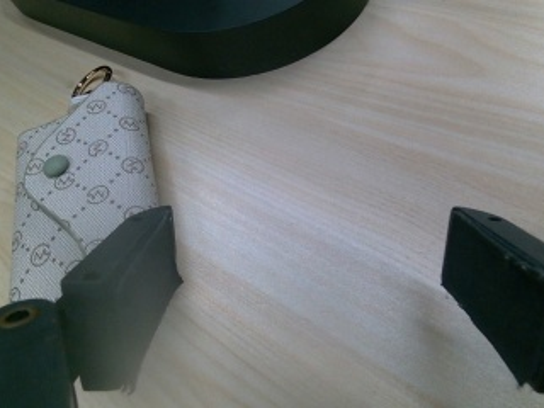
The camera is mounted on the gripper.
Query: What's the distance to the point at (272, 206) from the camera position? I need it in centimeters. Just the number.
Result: 15.4
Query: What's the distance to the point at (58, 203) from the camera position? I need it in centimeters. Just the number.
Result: 14.2
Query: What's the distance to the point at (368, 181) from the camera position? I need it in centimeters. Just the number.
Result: 15.0
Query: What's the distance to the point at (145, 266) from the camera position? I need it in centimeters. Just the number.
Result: 8.0
